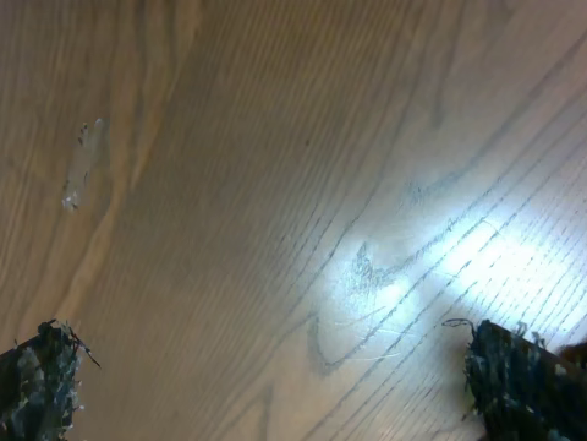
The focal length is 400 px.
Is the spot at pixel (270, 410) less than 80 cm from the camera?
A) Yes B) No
A
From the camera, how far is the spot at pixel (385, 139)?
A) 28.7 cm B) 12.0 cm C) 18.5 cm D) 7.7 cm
A
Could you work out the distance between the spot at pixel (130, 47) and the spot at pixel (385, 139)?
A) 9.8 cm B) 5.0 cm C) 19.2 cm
C
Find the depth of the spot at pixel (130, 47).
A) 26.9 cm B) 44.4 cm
A
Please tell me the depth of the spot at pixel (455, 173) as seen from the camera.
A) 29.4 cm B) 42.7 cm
A
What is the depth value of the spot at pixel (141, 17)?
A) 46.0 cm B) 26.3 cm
B
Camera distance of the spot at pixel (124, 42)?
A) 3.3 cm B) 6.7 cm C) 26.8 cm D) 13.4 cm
C
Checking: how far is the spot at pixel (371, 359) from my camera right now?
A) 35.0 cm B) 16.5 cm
A
